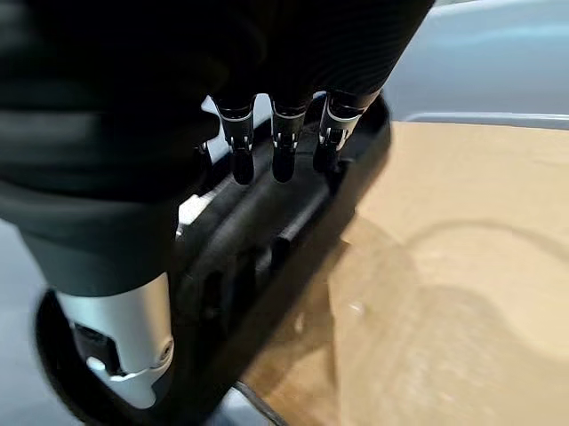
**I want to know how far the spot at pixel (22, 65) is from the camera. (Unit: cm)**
3.9

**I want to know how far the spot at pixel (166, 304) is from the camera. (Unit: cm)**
8.4

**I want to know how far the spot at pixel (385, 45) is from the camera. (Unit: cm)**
7.5

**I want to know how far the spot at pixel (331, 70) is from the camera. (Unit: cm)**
8.4

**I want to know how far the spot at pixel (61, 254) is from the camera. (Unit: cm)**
6.0

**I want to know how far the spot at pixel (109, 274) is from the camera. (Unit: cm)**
6.5

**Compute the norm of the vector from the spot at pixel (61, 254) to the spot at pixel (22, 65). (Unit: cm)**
3.7

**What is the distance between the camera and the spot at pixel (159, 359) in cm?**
8.8

